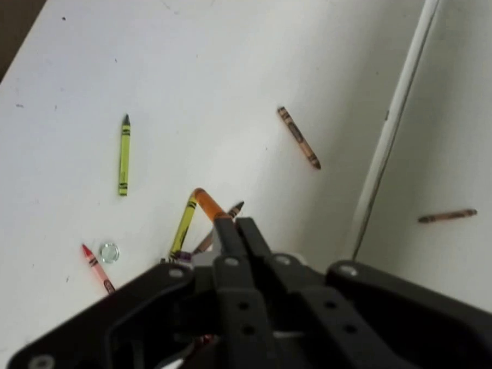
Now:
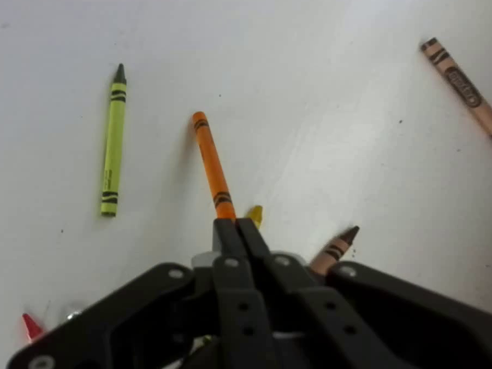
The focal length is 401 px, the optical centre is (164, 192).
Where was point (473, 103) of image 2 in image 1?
[299, 140]
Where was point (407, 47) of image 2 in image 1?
[270, 111]
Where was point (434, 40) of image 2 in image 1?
[283, 107]
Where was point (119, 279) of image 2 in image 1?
[128, 226]
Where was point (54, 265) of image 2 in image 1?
[95, 220]
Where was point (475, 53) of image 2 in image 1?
[303, 115]
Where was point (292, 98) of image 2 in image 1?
[214, 135]
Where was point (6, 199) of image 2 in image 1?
[68, 186]
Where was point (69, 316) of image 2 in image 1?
[103, 245]
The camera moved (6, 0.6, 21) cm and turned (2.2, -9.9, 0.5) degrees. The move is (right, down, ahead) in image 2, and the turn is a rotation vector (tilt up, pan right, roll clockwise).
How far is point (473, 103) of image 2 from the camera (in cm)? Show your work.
In image 1: (299, 140)
Lens distortion: small
Without the rotation = (299, 140) rotated by (-2.2, 9.9, -0.5) degrees = (381, 151)
Parallax in x = 381 - 473 = -92 px
Pixels from centre = 381 - 164 = 217 px
Depth = (focal length · move right - pixels from centre · move ahead) / parallax = (401 · 6 - 217 · 21) / (-92) = (2406 - 4557) / (-92) = -2151 / (-92) = 23.4 cm
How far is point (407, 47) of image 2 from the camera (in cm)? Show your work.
In image 1: (270, 111)
Lens distortion: small
Without the rotation = (270, 111) rotated by (-2.2, 9.9, -0.5) degrees = (347, 121)
Parallax in y = 121 - 47 = 74 px
Pixels from centre = 121 - 192 = -71 px
Depth = (focal length · move down - pixels from centre · move ahead) / parallax = (401 · 0.6 - (-71) · 21) / 74 = (240.6 - (-1491)) / 74 = 1731.6 / 74 = 23.4 cm
